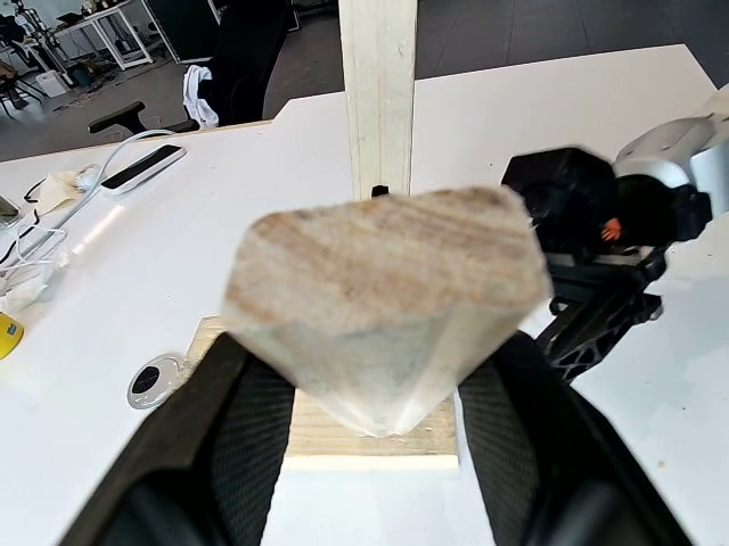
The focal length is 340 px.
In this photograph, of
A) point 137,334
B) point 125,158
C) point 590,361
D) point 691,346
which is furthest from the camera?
point 125,158

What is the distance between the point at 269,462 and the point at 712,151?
24.4cm

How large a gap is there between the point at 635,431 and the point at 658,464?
20 mm

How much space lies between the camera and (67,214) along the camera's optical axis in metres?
0.518

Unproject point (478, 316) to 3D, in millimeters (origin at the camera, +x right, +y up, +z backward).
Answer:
(18, -3, -57)

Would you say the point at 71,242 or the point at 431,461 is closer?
the point at 431,461

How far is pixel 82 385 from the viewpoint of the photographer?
311mm

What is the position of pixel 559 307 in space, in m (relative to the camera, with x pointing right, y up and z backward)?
(0.107, -0.005, -0.197)

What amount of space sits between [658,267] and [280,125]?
0.554 m

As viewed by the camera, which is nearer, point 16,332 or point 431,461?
point 431,461

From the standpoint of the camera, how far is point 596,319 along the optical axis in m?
0.173

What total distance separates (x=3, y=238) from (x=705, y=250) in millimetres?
858

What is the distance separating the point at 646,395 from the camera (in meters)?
0.222

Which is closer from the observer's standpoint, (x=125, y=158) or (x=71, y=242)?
(x=71, y=242)

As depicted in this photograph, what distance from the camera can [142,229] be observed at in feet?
1.485

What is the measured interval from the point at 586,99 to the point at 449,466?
48.5 cm

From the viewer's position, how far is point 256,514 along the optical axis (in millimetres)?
68

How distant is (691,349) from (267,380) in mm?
290

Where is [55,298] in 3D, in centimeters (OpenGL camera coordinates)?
(-36.7, 0.0, -39.9)

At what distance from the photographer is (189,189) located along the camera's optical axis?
49.4cm

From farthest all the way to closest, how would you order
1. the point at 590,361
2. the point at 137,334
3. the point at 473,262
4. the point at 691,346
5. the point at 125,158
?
the point at 125,158, the point at 137,334, the point at 691,346, the point at 590,361, the point at 473,262

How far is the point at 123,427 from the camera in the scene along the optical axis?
277 mm

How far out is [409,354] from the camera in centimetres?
6.3
